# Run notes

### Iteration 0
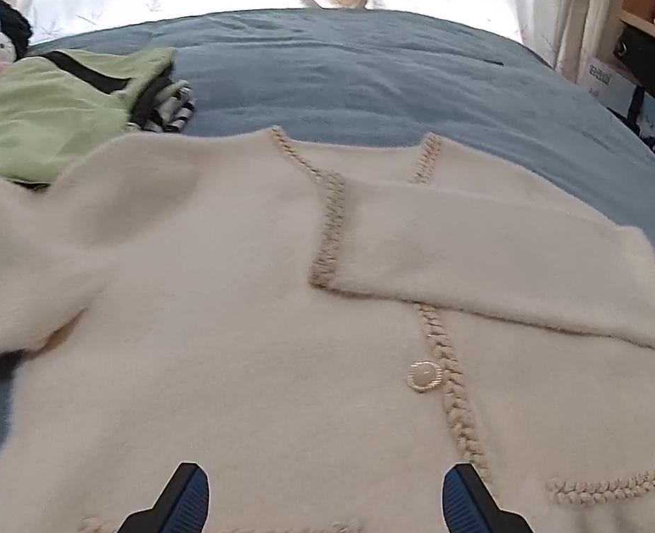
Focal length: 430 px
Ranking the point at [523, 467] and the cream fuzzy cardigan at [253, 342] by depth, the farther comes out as the cream fuzzy cardigan at [253, 342].

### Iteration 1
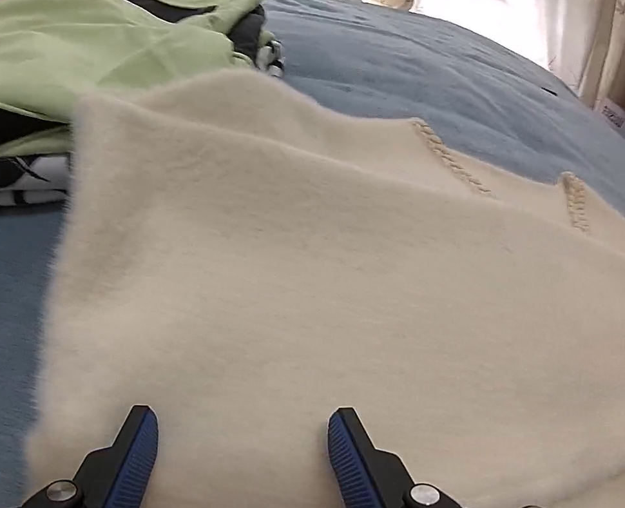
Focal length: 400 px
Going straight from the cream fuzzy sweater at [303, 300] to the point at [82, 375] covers 0.082 m.
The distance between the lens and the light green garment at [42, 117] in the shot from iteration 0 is 0.394 m.
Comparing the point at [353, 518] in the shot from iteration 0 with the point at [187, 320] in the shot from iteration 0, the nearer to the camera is the point at [353, 518] in the shot from iteration 0.

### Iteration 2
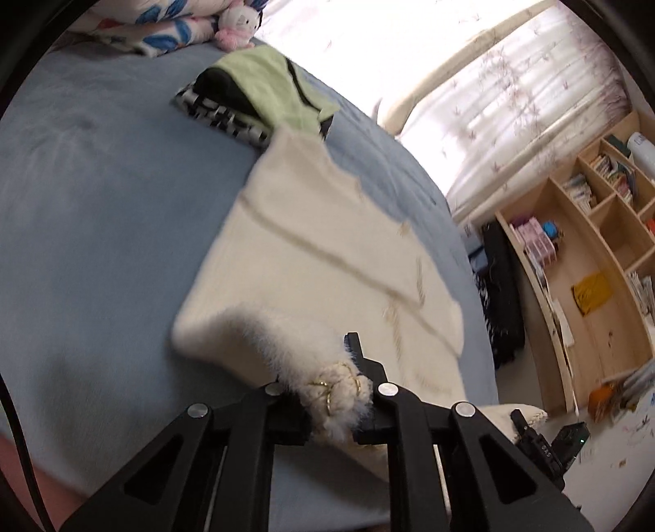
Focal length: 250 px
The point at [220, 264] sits 0.221 m from the camera.
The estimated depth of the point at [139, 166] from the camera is 0.203 m.

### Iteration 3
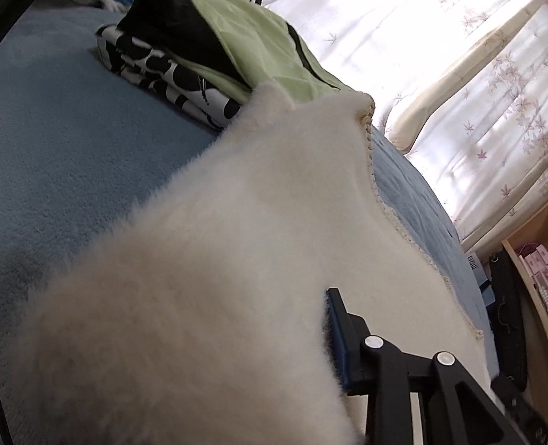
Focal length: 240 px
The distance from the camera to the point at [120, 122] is 0.135 m.
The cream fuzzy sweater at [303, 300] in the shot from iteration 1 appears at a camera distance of 0.146 m.
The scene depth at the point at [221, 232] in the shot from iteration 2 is 0.242 m.
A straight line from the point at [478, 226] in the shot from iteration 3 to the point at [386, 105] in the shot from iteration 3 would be 0.813 m long.
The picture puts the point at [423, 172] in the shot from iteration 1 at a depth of 0.255 m.
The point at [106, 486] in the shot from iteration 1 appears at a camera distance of 0.063 m.
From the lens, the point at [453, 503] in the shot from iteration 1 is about 0.068 m away.
